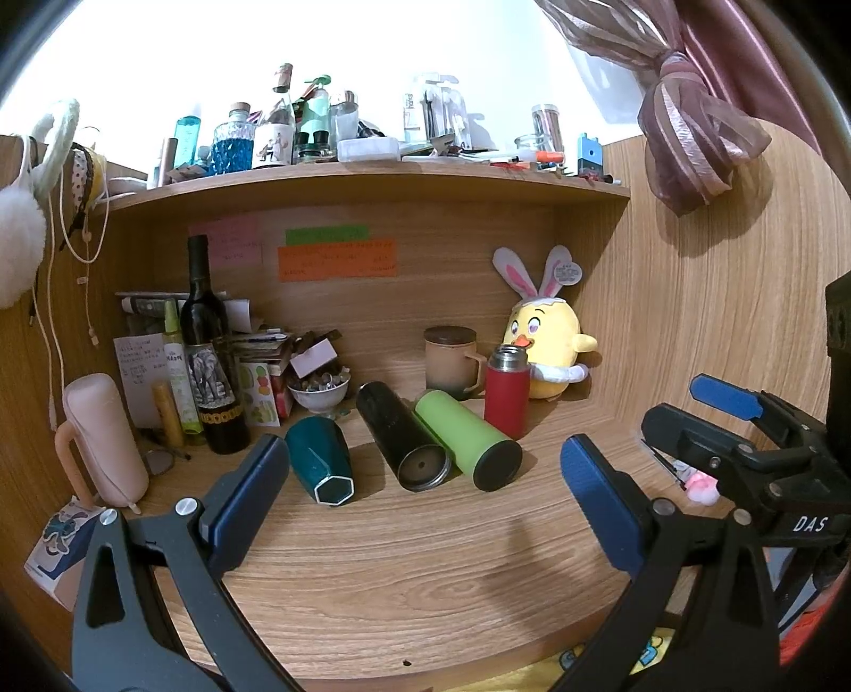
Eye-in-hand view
1. To widen the gap between the black tumbler at [399, 434] and the wine bottle at [210, 352] by nudging only the wine bottle at [210, 352], which side of the wine bottle at [210, 352] do you touch, left or right, in the camera's view?
a) left
b) right
b)
2. To shift the view from the teal hexagonal cup toward the red flask, should the camera pan left or right?
a) right
b) left
a)
3. In a horizontally flipped copy of this photo, which side of the red flask would the teal hexagonal cup be on: right or left?
a) right
b) left
a)
4. Name the side of the green tumbler at [466, 439] where the wine bottle at [210, 352] is, left or right.
a) left
b) right
a)
5. Reading the photo row by row from the top, which of the wine bottle at [210, 352] or the teal hexagonal cup would you reach first?
a) the teal hexagonal cup
b) the wine bottle
b)
6. If a robot wrongly reported which side of the yellow plush chick the black tumbler at [399, 434] is on, what did it report, left or right?
a) left
b) right
b)
